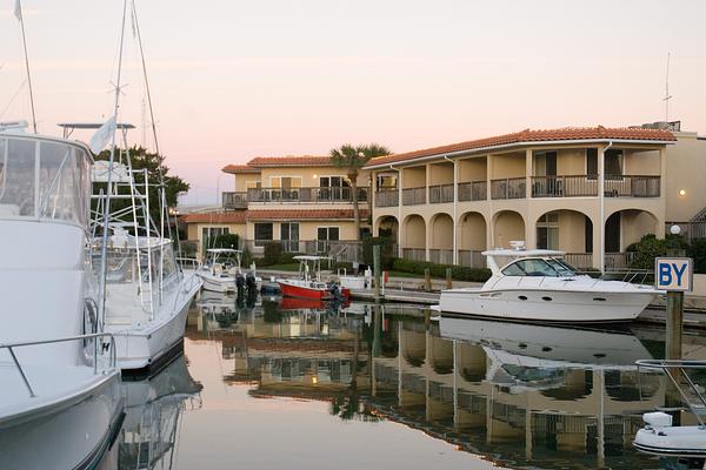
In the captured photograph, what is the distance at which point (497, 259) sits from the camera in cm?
3425

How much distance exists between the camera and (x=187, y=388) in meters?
20.7

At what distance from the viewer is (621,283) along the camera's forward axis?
30.4 metres

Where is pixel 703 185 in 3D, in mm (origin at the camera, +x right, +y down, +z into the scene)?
(16371, -2339, 42781)

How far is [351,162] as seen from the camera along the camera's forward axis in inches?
2397

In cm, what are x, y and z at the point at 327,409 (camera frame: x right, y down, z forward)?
(-51, 355, 1858)

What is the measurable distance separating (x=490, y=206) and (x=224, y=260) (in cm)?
2429

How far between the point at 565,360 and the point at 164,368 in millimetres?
10515

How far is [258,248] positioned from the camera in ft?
205

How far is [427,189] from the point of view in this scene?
4912 cm

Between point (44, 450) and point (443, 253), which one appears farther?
point (443, 253)

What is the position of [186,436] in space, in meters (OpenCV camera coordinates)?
(-2.93, 3.55, 16.09)

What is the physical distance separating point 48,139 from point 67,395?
16.0 feet

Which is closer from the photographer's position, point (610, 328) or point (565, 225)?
point (610, 328)

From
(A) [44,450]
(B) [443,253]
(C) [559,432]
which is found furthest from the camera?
(B) [443,253]

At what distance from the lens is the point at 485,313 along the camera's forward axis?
111 feet

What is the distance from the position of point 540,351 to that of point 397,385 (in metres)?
6.38

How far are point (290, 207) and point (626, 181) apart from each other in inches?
1170

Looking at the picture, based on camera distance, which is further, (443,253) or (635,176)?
(443,253)

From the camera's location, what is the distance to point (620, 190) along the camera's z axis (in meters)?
38.8

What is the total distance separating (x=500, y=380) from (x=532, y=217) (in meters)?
18.8

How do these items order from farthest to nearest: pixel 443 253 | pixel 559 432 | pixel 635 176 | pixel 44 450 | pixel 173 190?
pixel 173 190 → pixel 443 253 → pixel 635 176 → pixel 559 432 → pixel 44 450

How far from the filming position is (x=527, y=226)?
1556 inches
